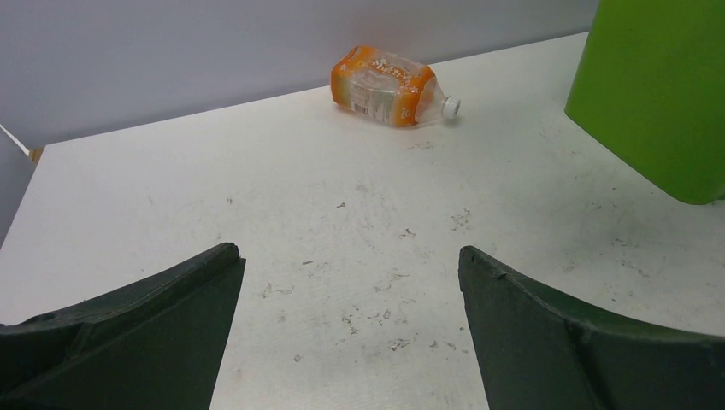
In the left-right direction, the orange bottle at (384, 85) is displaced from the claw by 1.4 inches right.
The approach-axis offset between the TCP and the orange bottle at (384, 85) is 15.7 inches.
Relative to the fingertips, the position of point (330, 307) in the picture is lower.
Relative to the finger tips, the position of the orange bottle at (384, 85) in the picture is higher.
